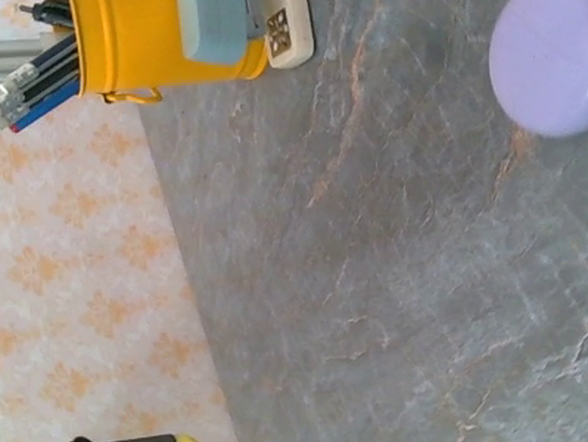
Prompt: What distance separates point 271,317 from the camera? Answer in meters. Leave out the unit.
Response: 0.48

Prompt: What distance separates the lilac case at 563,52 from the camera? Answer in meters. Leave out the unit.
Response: 0.16

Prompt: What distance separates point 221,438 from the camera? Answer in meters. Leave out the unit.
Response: 0.74

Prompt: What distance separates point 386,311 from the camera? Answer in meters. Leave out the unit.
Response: 0.32

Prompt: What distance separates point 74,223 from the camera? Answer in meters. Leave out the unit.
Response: 0.75

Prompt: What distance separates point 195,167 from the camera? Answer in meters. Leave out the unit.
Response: 0.58

